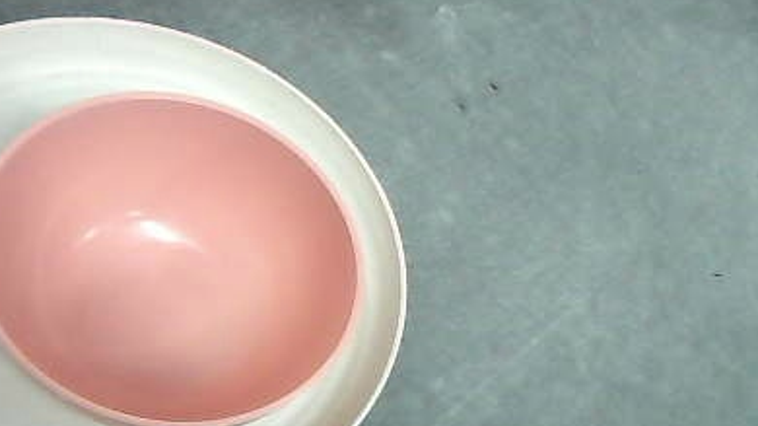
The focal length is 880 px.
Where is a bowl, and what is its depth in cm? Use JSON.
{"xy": [162, 249], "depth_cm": 33.5}
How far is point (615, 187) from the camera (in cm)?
45.2
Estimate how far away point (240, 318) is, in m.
0.336
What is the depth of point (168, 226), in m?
0.335
